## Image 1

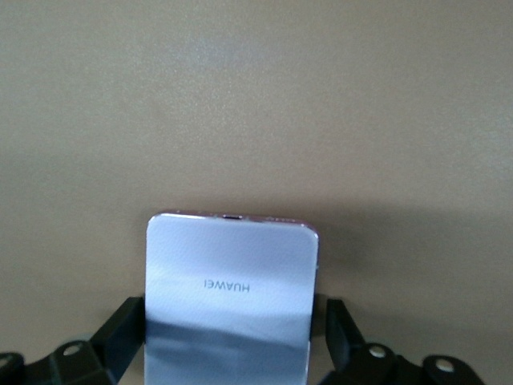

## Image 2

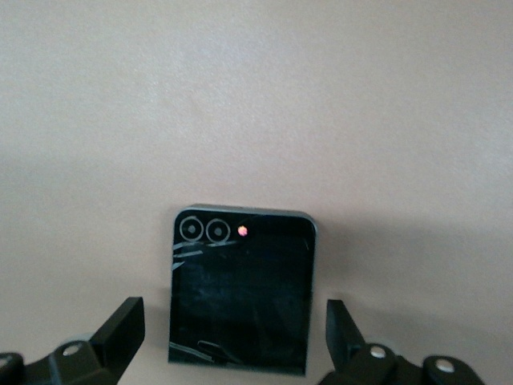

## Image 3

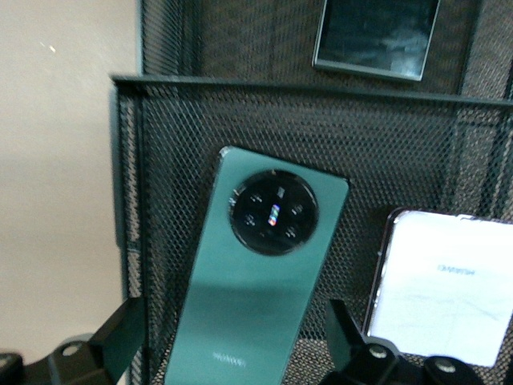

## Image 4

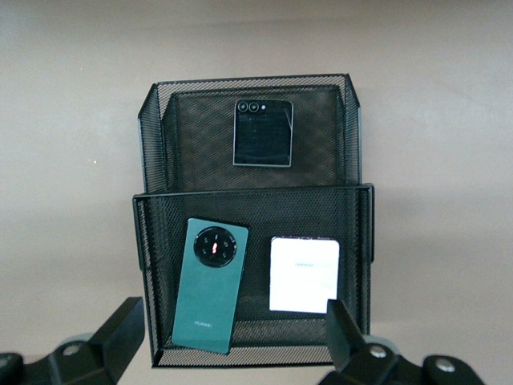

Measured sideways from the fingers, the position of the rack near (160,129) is 4.4 inches to the left.
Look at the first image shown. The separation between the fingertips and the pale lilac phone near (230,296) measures 1.3 inches.
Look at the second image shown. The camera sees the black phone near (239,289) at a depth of 6.3 inches.
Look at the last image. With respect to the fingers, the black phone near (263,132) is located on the right.
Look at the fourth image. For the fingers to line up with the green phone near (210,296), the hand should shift 1.7 inches to the left.
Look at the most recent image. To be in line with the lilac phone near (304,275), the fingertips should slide 2.5 inches to the right.
